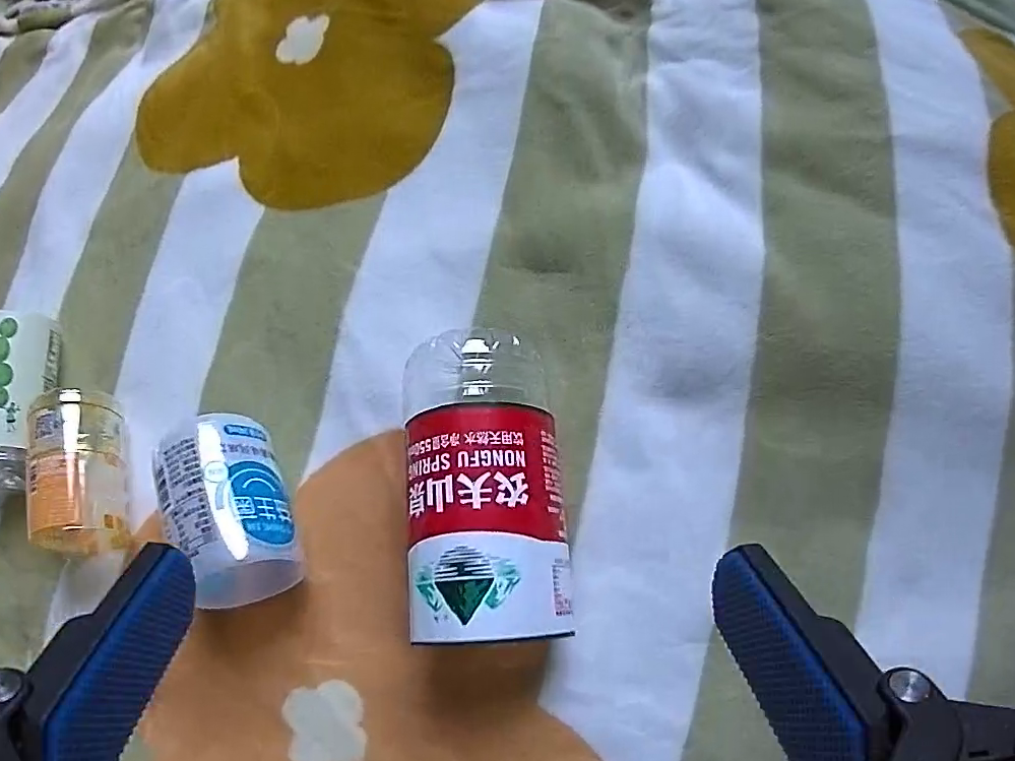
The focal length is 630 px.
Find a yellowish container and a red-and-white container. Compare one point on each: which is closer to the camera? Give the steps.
Yellowish container: pixel (78, 486), depth ≈ 26.5 cm
Red-and-white container: pixel (490, 563), depth ≈ 20.0 cm
Comparison: 20.0 < 26.5
Closer to the camera: red-and-white container
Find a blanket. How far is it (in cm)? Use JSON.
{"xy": [874, 279], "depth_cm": 23.5}
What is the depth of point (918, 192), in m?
0.231
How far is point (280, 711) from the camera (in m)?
0.250
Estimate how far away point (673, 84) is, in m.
0.296
